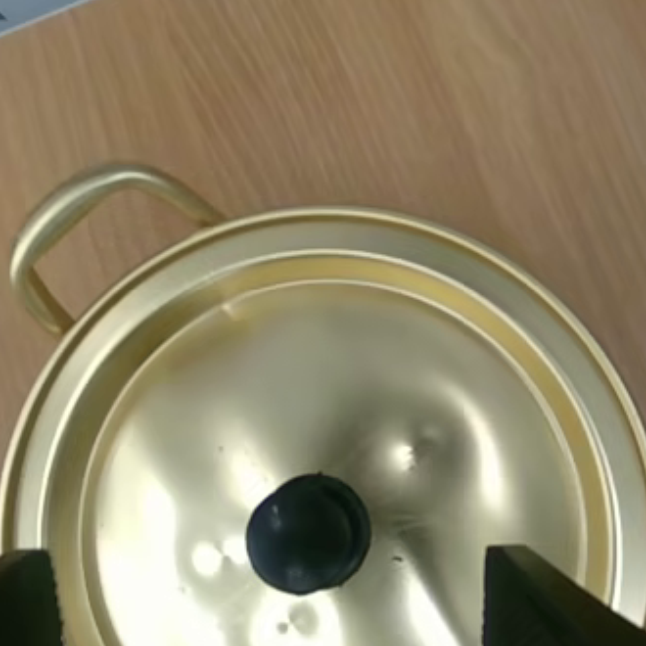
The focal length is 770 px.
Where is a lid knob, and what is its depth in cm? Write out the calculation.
Position in the image: (310, 529)
Endpoints: (247, 549), (368, 518)
Apparent span = √((368 - 247)² + (549 - 518)²) = 125 px
True span ≈ 2.9 cm
Depth = focal length × true span / apparent span = 770 × 2.9 / 125 = 17.9 cm
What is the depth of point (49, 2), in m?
0.36
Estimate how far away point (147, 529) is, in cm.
20.2
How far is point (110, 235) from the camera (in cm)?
28.4
